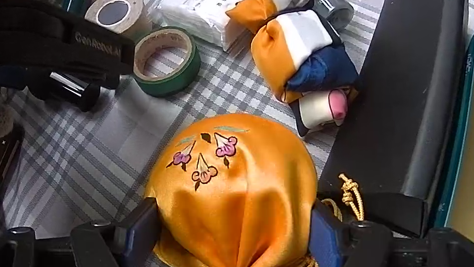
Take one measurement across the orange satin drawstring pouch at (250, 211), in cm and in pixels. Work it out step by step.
Physical size ≈ 5.1 cm
Edge pixels: (158, 210), (310, 212)
Size in the image = √((310 - 158)² + (212 - 210)²) = 152 px
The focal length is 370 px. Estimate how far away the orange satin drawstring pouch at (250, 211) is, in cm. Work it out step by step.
Distance from the camera = focal length × physical size / size in the image = 370 × 5.1 / 152 = 12.4 cm
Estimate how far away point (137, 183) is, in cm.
21.6
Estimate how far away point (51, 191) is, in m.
0.222
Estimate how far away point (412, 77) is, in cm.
16.9
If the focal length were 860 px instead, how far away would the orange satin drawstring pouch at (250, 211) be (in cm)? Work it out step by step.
Distance from the camera = focal length × physical size / size in the image = 860 × 5.1 / 152 = 28.9 cm
